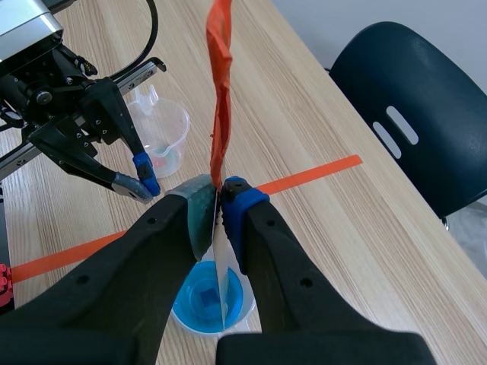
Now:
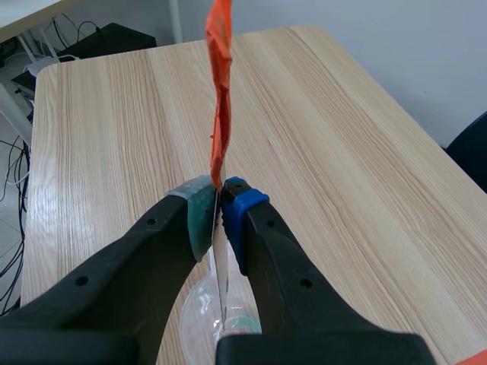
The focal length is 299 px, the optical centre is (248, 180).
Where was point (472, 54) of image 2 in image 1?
out of view
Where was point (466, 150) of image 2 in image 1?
[342, 67]
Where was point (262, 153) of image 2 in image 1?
[183, 55]
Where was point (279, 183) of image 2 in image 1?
[194, 75]
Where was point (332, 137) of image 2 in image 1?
[238, 47]
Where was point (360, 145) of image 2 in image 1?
[258, 54]
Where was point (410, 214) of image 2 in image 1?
[285, 97]
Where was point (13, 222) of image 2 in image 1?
out of view
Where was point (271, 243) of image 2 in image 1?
on the gripper
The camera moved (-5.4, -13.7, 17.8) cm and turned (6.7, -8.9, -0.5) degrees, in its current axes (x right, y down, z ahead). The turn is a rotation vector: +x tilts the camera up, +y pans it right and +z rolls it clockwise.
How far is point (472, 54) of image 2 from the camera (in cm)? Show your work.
In image 1: out of view, so can't triangulate
Estimated depth: about 60.4 cm
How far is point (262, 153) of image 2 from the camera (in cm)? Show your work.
In image 1: (183, 55)
Lens distortion: small
With the camera's turn undone = (183, 55) rotated by (-6.7, 8.9, 0.5) degrees = (233, 96)
Shift in y = 96 - 153 = -57 px
Pixels from centre = 96 - 180 = -84 px
Depth = (focal length * move down - pixels from centre * move ahead) / shift = (299 * (-13.7) - (-84) * 17.8) / (-57) = (-4096.3 - (-1495.2)) / (-57) = -2601.1 / (-57) = 45.6 cm
